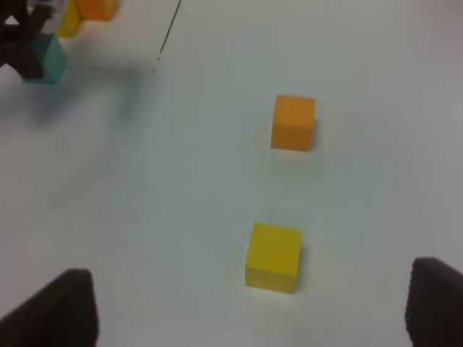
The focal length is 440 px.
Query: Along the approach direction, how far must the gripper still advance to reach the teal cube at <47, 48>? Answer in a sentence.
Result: In the pointing direction, the distance still to close between the jaws and the teal cube at <47, 48> is 35.4 cm.
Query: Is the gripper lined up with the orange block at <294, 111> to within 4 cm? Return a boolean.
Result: false
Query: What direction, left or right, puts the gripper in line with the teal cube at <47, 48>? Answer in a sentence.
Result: The teal cube at <47, 48> is positioned to the gripper's left.
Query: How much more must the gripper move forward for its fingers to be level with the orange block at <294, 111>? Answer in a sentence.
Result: The gripper's remaining advance to be level with the orange block at <294, 111> is 33.5 cm.
